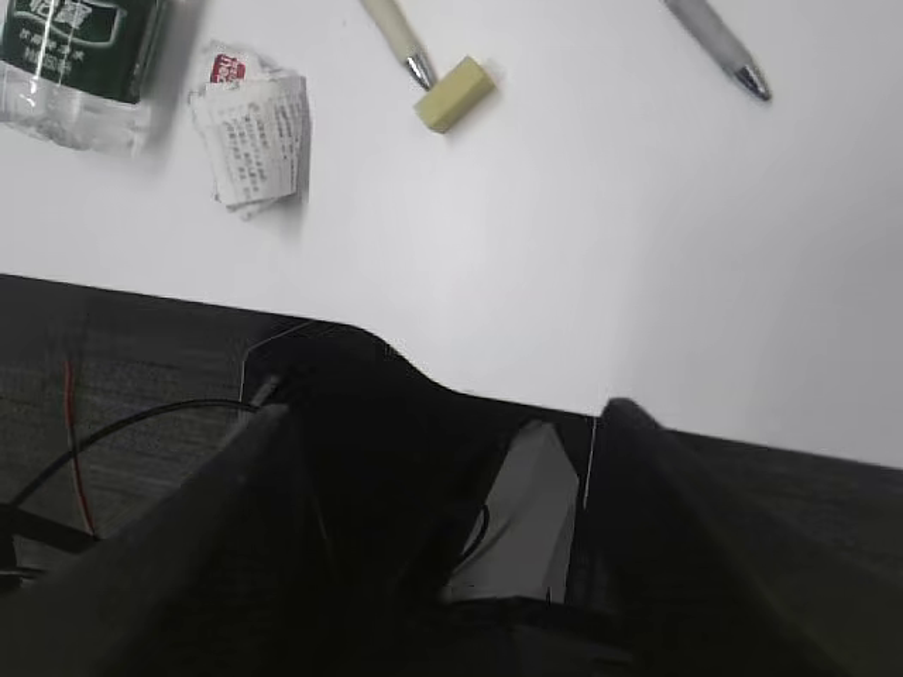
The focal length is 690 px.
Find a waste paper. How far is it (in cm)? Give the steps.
Position in the image: (254, 140)
Opposite edges: (240, 47), (263, 211)
Size in pixels = sqrt((263 - 240)^2 + (211 - 47)^2) = 166 px
Physical size: about 7.8 cm
Depth = focal length * physical size / size in pixels = 690 * 7.8 / 166 = 32.4 cm
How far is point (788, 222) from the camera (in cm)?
27.5
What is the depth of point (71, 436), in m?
1.38
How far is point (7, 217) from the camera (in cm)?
36.8
